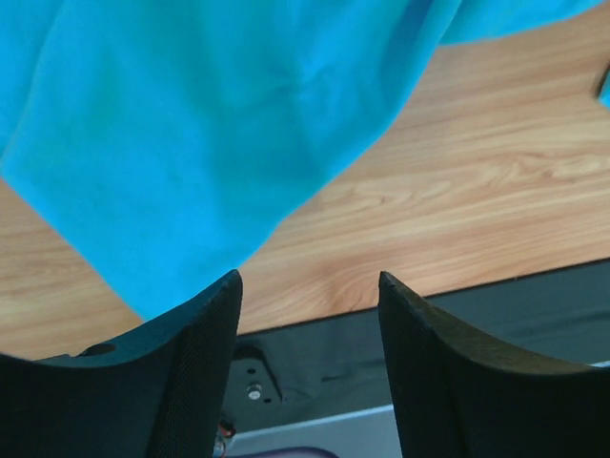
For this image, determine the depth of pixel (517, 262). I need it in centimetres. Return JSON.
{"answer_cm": 22.9}
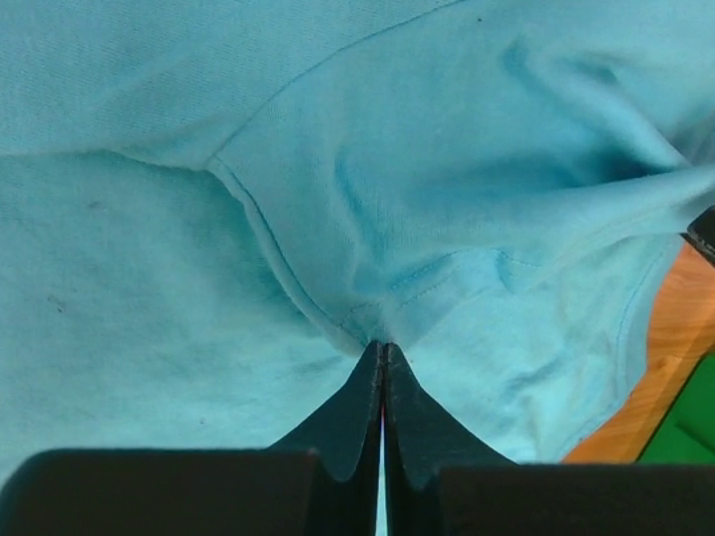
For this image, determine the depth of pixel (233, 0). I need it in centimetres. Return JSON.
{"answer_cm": 10.5}
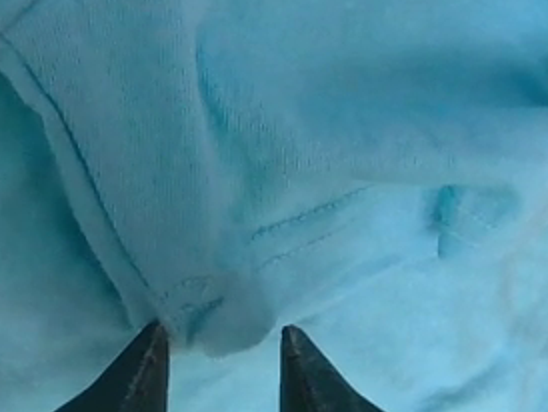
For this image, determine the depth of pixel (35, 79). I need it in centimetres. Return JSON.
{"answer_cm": 10.7}
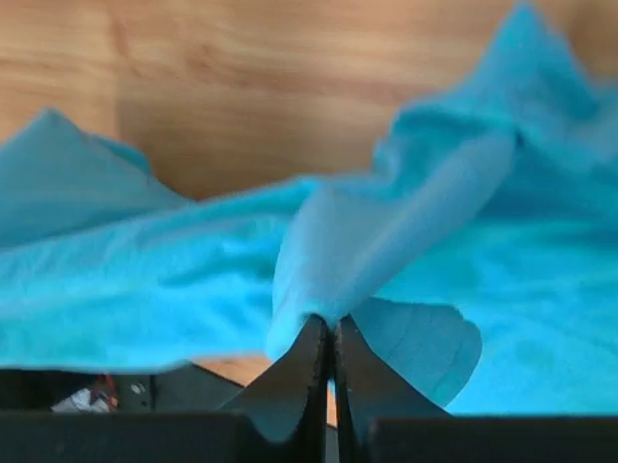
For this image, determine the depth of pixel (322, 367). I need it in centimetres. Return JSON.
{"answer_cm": 10.1}
